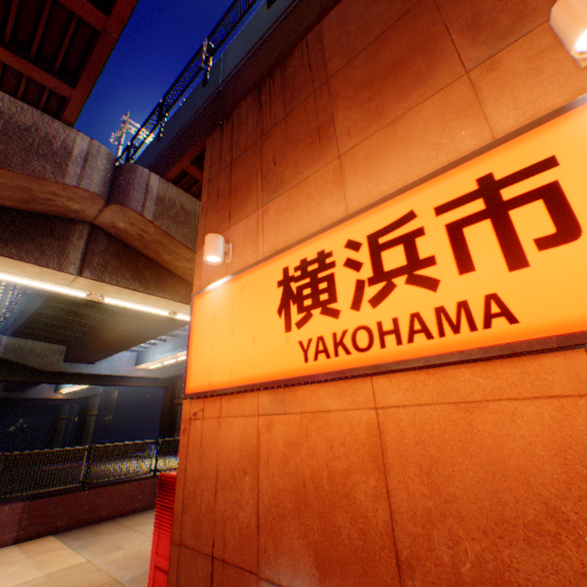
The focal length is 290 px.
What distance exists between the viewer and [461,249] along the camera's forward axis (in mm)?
2311

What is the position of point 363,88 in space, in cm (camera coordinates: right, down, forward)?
(91, -266, 381)

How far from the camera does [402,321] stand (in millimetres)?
2471

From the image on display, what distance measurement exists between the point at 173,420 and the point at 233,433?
97.6 ft

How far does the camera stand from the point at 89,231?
25.2 ft

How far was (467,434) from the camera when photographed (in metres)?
2.13

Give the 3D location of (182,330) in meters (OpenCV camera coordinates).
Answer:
(-8.28, 2.76, 21.80)

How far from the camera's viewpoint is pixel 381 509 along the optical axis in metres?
2.38

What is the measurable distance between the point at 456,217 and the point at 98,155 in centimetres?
797

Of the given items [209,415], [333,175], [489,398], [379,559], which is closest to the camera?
[489,398]

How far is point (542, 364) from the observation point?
1.97 m

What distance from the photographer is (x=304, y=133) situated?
14.4 feet

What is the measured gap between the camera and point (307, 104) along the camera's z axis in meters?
4.54

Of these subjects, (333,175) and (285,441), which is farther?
(333,175)

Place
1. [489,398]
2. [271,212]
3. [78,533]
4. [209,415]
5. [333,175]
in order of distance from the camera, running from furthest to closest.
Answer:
[78,533] → [271,212] → [209,415] → [333,175] → [489,398]

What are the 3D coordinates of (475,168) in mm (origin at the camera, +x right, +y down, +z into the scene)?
(1494, -1027, 2408)

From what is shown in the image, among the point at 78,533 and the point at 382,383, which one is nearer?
the point at 382,383

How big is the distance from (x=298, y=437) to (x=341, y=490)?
0.63 metres

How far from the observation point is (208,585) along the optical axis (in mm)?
3322

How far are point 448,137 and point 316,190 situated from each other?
5.22ft

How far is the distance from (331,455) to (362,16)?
573 cm

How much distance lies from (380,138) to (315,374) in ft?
9.05

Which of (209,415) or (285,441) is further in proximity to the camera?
(209,415)
